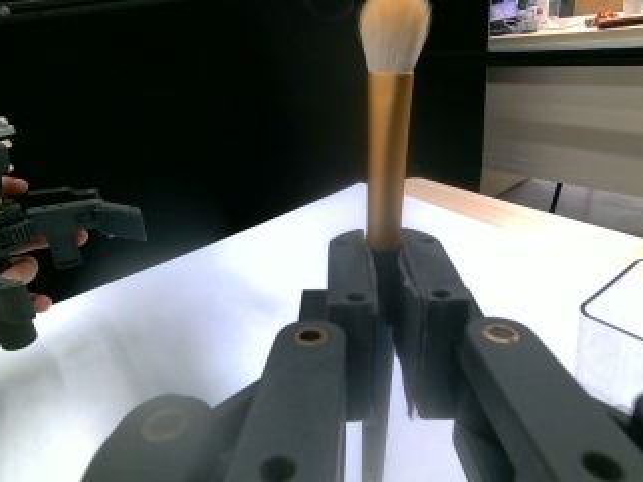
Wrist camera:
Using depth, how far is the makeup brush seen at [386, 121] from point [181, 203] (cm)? It's about 128.6 cm.
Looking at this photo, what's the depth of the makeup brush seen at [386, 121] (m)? Around 0.087 m.
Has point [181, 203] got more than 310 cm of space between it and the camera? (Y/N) N
